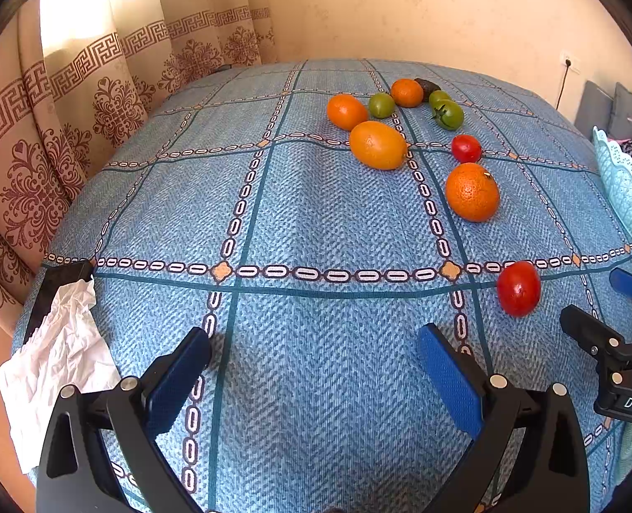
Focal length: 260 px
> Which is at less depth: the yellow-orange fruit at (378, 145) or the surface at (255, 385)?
That would be the surface at (255, 385).
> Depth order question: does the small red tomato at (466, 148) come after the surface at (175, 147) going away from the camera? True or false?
false
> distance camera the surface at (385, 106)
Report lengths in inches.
Maybe 8.7 in.
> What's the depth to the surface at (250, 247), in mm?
About 143 mm from the camera.
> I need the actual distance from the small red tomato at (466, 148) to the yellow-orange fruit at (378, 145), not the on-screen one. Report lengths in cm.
8.2 cm
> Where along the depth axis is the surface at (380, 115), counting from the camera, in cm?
Maybe 22.6 cm.
